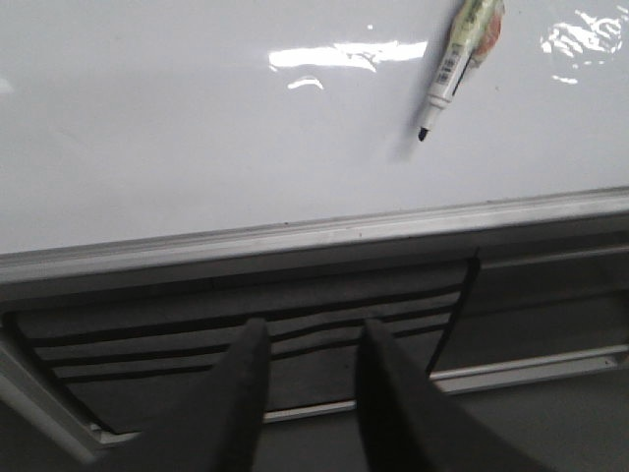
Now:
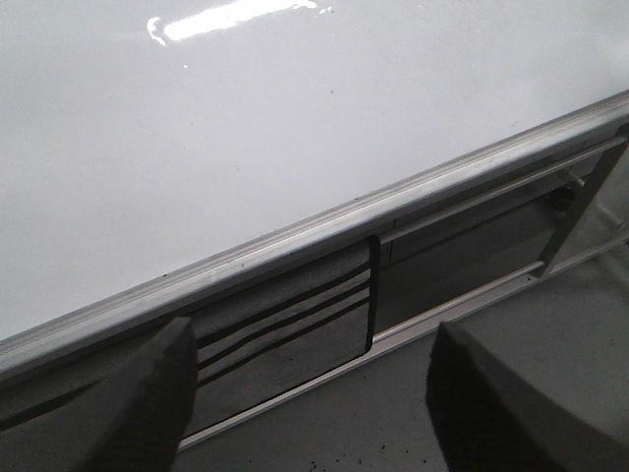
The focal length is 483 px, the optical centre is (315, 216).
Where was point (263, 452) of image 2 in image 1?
[274, 468]
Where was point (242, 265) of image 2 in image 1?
[359, 234]
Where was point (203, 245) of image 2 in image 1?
[329, 204]
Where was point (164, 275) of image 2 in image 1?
[285, 223]
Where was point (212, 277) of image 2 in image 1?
[329, 238]
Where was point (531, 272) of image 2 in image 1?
[611, 355]
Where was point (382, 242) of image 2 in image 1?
[483, 267]
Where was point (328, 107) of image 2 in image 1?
[489, 100]
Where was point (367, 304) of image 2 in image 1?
[441, 331]
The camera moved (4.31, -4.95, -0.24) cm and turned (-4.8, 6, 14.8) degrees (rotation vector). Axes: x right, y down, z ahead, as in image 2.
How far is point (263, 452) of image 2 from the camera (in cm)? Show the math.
Match in image 1: (274, 468)
Lens distortion: small
Corrected for the turn = (274, 468) rotated by (4.8, -6, -14.8) degrees = (285, 429)
Shift in y = 429 − 452 = -23 px
Pixels from centre = 429 − 216 = 213 px
Depth = (focal length × move down − pixels from centre × move ahead) / shift = (483 × (-4.95) − 213 × (-0.24)) / (-23) = (-2390.85 − (-51.12)) / (-23) = -2339.73 / (-23) = 101.7 cm
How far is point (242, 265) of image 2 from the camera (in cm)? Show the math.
Match in image 1: (359, 234)
Lens distortion: small
Corrected for the turn = (359, 234) rotated by (4.8, -6, -14.8) degrees = (307, 189)
Shift in y = 189 − 265 = -76 px
Pixels from centre = 189 − 216 = -27 px
Depth = (focal length × move down − pixels from centre × move ahead) / shift = (483 × (-4.95) − (-27) × (-0.24)) / (-76) = (-2390.85 − 6.48) / (-76) = -2397.33 / (-76) = 31.5 cm
